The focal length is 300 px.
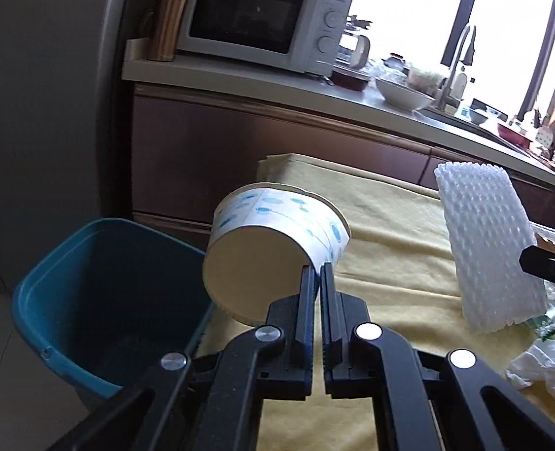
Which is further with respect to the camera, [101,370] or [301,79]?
[301,79]

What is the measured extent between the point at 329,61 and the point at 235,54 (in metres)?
0.254

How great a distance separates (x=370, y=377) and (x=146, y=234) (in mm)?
321

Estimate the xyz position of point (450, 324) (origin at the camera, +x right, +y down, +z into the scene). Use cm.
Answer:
(15.4, 9.5, 23.6)

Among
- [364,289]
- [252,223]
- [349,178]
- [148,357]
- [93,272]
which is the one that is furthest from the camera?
[349,178]

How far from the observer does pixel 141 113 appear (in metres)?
0.571

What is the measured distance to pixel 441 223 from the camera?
0.399 metres

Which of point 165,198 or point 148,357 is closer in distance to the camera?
point 148,357

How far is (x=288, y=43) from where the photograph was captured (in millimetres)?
657

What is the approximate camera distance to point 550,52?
40.46 inches

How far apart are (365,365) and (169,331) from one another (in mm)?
374

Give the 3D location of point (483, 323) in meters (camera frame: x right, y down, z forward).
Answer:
(0.118, 0.062, 0.142)

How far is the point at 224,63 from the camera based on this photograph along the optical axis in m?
0.653

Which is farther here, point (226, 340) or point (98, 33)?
point (98, 33)

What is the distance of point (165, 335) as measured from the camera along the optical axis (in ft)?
1.271

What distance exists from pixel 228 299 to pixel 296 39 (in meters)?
0.700

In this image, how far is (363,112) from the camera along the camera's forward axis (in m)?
0.608

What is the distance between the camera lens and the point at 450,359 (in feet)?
0.208

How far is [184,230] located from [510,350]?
70.5cm

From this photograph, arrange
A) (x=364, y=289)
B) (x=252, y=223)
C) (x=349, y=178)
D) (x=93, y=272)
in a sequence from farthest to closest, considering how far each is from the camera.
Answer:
(x=349, y=178) > (x=93, y=272) > (x=364, y=289) > (x=252, y=223)

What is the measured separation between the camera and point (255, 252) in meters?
0.128

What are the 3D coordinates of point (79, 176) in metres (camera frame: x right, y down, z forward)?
(-0.428, -0.090, 0.543)

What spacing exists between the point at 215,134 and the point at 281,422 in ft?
1.869
